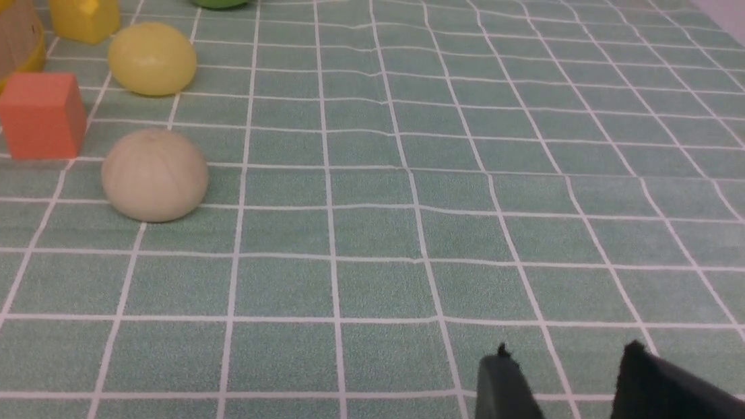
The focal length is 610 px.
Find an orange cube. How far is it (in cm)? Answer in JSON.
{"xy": [40, 103], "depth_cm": 33.0}
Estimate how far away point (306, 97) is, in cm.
42.2
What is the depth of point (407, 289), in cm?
29.2
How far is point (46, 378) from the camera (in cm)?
24.5
